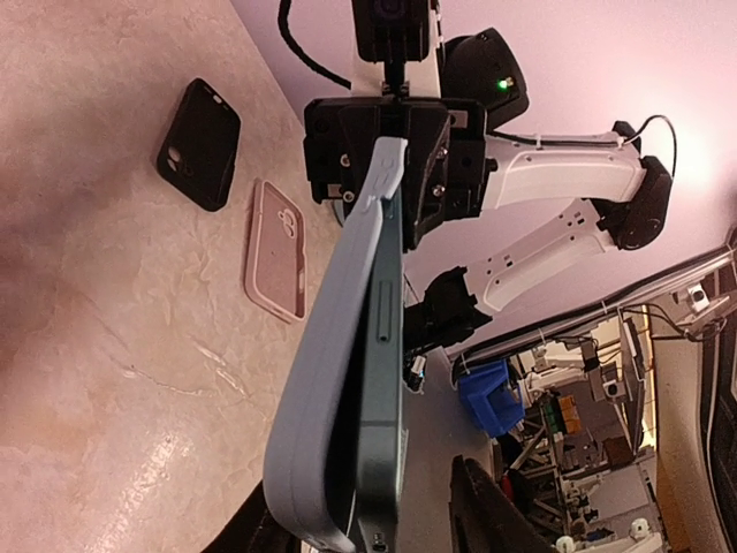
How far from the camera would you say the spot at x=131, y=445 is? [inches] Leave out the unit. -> 7.5
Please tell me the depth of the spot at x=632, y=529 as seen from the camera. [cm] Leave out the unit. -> 68.7
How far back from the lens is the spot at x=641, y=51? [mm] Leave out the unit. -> 503
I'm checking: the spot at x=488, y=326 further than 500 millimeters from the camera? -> Yes.
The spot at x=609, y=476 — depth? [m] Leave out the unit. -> 2.963
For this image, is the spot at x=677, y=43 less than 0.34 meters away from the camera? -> No.
